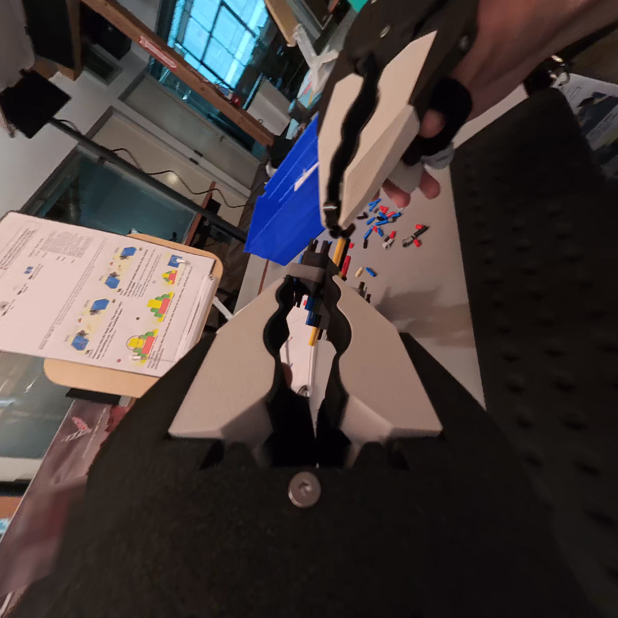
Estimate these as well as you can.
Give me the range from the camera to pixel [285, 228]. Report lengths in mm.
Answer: approx. 525 mm
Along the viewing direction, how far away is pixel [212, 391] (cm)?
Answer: approx. 7.3 cm
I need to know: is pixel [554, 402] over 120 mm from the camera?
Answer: yes
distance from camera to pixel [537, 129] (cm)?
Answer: approx. 23.6 cm
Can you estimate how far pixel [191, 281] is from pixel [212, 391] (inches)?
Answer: approx. 22.4 in
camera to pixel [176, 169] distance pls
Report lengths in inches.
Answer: approx. 179.2 in
